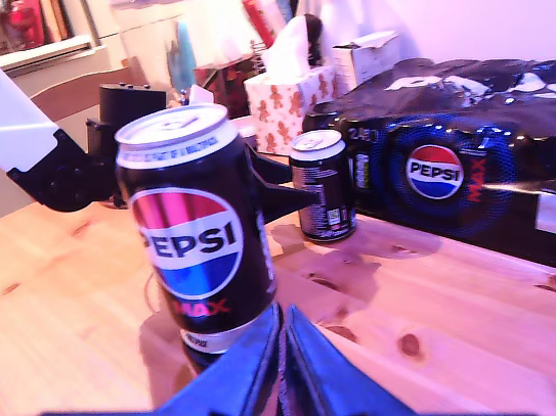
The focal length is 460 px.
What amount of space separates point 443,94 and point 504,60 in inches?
6.13

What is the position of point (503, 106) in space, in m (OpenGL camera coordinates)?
(0.220, 0.099, -0.460)

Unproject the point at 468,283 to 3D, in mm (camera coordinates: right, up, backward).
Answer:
(172, -69, -421)

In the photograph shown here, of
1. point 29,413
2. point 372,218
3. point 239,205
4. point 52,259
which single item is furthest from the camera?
point 52,259

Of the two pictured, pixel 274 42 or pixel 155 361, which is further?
pixel 274 42

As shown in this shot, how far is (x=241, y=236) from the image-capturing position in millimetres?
228

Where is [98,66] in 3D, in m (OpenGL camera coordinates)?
(-0.768, 0.605, -2.010)

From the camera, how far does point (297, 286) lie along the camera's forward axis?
1.517 ft

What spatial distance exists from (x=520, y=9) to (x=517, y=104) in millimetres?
224

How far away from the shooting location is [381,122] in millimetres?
499

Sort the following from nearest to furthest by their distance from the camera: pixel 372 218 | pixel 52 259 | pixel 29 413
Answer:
pixel 29 413
pixel 372 218
pixel 52 259

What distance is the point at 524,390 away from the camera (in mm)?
315

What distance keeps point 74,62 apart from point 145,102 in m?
1.74

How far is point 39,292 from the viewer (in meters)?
0.55

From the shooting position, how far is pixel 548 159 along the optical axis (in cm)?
38.9

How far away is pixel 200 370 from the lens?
0.26m

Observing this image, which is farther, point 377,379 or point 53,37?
point 53,37

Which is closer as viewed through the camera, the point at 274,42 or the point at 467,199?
the point at 467,199

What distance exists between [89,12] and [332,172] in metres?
1.93

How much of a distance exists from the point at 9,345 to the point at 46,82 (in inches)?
66.89

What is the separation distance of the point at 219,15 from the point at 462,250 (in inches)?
29.84

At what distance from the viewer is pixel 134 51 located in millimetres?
931

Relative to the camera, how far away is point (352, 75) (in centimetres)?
71.7
